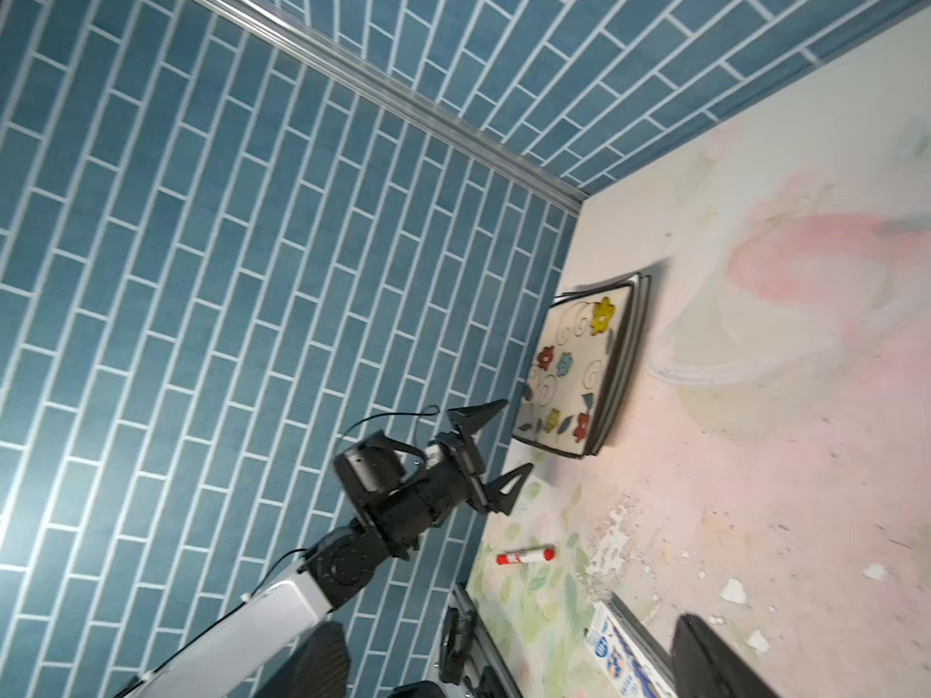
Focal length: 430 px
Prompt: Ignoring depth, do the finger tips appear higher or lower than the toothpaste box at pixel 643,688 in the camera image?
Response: higher

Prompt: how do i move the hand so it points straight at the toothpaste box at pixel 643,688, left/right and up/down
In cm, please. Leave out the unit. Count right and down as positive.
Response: +12.7, +30.0

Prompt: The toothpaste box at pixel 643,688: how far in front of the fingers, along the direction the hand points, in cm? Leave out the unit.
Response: 16.8

